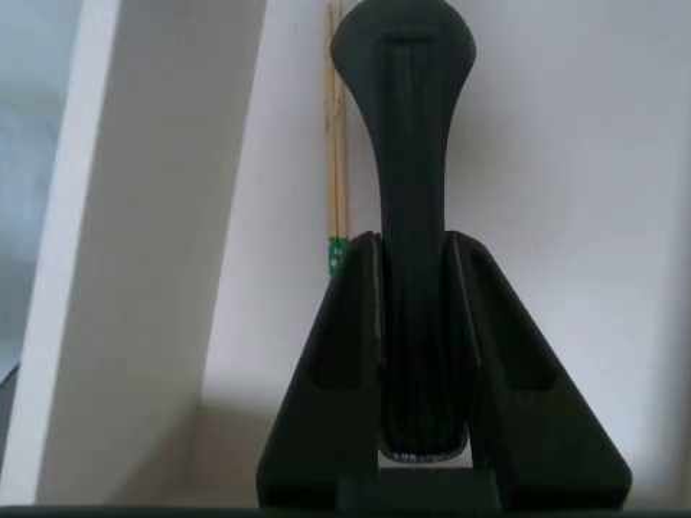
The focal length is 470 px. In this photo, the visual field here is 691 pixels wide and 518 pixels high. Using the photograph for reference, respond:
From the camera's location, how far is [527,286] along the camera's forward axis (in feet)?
0.958

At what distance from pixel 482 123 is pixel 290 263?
0.516ft

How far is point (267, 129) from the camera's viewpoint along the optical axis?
0.332 m

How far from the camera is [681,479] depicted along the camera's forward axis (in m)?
0.265

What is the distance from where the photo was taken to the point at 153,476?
0.992ft

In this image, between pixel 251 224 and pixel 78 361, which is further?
pixel 251 224

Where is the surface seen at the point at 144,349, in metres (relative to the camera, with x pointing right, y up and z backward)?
(-0.115, -0.052, -0.279)

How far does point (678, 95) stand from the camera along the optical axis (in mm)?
264

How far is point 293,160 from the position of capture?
32.9 centimetres

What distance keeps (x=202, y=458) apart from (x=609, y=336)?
11.18 inches

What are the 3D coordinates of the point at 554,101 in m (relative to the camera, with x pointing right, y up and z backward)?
(0.129, 0.098, -0.283)

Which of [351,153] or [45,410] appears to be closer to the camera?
[45,410]

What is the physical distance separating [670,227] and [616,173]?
4.5 centimetres

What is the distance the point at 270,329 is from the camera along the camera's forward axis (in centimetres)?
33.2

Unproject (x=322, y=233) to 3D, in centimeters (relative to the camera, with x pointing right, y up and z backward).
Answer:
(-1.5, 1.8, -32.6)

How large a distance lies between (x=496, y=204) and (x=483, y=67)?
87 mm

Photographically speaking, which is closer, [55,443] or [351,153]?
[55,443]

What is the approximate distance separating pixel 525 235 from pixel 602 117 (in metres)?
0.085

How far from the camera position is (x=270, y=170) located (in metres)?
0.333

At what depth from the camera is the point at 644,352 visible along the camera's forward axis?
0.274m

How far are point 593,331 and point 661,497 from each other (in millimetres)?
106
